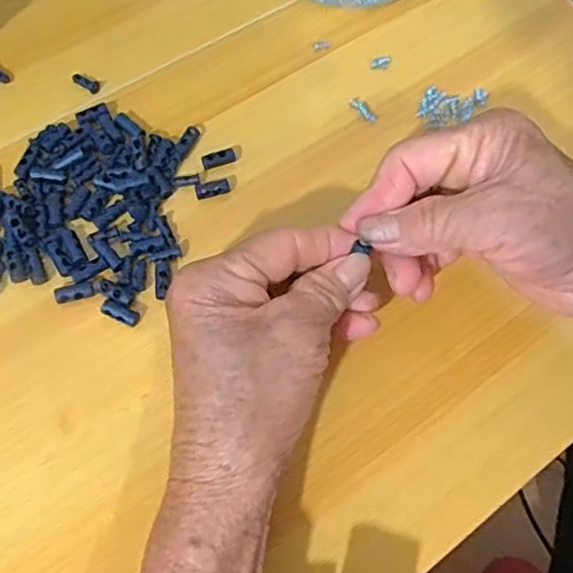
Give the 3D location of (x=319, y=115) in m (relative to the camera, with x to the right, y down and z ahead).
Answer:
(0.019, -0.098, 0.348)

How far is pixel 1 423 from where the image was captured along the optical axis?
273 millimetres

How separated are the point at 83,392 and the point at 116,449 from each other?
0.101 feet

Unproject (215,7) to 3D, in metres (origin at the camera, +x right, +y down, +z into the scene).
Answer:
(-0.044, -0.174, 0.372)

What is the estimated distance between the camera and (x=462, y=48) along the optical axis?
37.5cm

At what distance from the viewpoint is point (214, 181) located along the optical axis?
32.4 cm

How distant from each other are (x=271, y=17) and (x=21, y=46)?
14.9 cm

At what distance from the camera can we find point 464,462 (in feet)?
0.923

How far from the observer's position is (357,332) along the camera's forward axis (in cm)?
27.1

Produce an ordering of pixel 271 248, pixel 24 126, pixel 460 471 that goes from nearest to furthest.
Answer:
pixel 271 248, pixel 460 471, pixel 24 126

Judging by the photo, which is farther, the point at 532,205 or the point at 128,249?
the point at 128,249

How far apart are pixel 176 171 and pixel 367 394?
0.152 m

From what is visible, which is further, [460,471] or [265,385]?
[460,471]

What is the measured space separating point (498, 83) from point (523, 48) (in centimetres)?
3.2

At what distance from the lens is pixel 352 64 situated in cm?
35.9

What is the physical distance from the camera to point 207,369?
0.223 meters

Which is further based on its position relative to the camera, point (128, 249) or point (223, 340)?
point (128, 249)

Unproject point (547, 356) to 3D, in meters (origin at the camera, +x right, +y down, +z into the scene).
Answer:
(0.128, 0.034, 0.305)

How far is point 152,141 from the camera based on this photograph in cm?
32.5

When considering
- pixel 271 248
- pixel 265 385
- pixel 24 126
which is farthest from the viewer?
pixel 24 126

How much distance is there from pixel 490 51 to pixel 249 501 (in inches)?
12.02

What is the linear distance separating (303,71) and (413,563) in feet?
0.866

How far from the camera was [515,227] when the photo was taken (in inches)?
9.17
